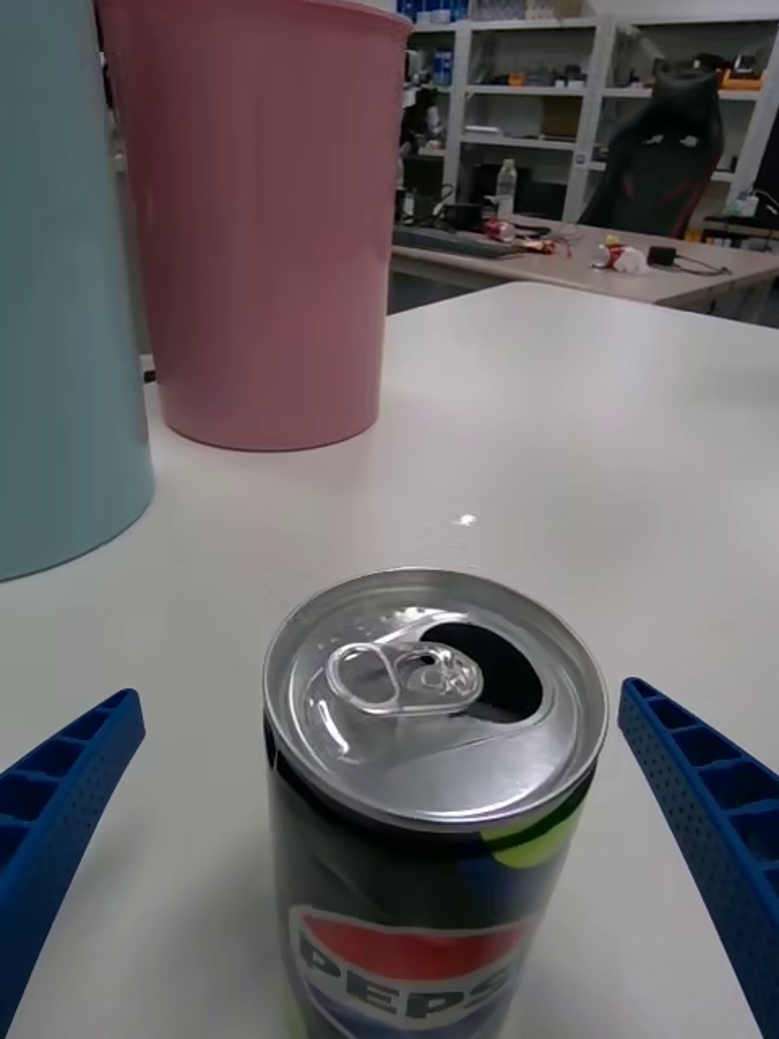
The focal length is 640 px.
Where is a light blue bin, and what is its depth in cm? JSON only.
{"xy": [73, 442], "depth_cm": 26.5}
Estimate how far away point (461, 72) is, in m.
6.467
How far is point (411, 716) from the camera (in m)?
0.092
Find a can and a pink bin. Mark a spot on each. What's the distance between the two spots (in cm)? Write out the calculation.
Can: pixel (426, 784), depth ≈ 8.2 cm
Pink bin: pixel (260, 174), depth ≈ 30.5 cm
Difference across the image ≈ 21.2 cm
Depth difference = 30.5 - 8.2 = 22.3 cm
Total distance = sqrt(difference across the image^2 + depth difference^2) = sqrt(21.2^2 + 22.3^2) = 30.8 cm
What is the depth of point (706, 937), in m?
0.162
